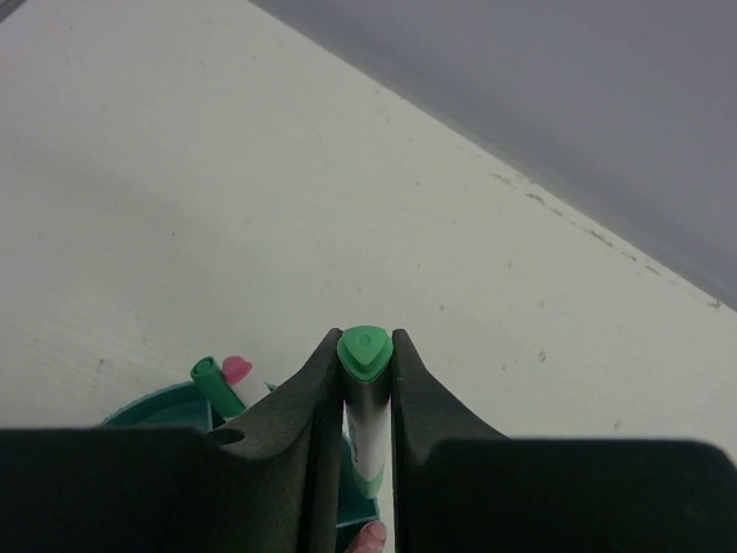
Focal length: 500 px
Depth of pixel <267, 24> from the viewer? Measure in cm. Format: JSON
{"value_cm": 43.1}

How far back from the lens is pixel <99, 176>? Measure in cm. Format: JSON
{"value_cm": 34.2}

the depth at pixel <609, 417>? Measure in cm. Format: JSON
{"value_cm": 41.0}

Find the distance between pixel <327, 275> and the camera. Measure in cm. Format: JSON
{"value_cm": 37.1}

